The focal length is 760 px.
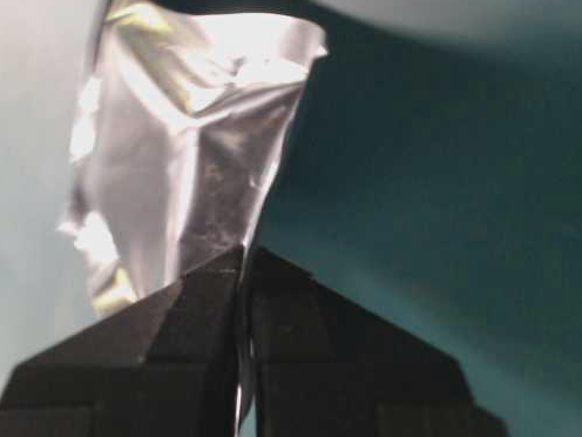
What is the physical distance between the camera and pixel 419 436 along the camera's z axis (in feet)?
0.257

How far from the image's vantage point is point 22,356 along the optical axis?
1.174 ft

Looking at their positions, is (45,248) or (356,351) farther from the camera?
(45,248)

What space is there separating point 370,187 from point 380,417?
118 millimetres

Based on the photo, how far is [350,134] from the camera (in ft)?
0.646

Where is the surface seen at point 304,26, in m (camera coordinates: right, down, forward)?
(0.003, -0.049, 0.199)

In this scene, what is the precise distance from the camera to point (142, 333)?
10.2 cm

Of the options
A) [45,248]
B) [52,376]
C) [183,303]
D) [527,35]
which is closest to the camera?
[52,376]

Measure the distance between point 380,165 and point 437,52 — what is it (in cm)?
3.0

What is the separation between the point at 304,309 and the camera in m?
0.112

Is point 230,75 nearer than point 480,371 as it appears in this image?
No

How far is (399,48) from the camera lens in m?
0.183

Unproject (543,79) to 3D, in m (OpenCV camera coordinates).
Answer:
(0.051, -0.028, 0.158)

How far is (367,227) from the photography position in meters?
0.195

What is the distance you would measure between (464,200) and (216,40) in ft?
0.283

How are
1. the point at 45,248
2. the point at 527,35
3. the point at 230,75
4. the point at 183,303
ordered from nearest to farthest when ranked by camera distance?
the point at 183,303 < the point at 527,35 < the point at 230,75 < the point at 45,248

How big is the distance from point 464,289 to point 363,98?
5.4 cm

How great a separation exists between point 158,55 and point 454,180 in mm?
105

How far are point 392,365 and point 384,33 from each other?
0.114 meters

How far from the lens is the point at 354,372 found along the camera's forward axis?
8.8cm

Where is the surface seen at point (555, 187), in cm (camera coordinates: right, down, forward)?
(5.4, -0.6, 15.8)

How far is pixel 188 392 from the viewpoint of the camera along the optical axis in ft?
0.287
